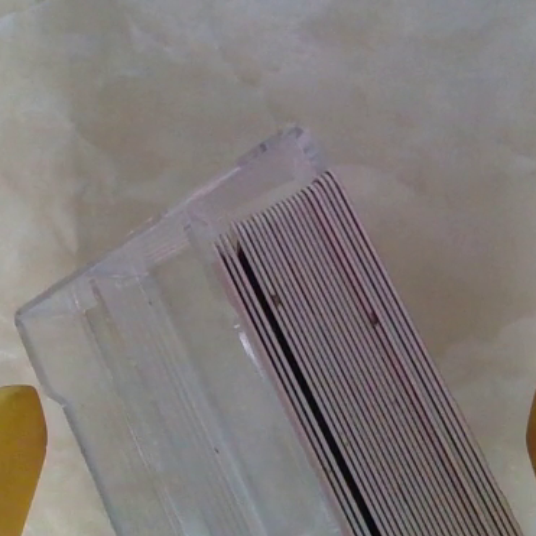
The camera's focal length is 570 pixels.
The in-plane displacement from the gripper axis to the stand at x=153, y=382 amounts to 4 cm to the left and 7 cm down.
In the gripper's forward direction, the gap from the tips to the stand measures 8 cm.
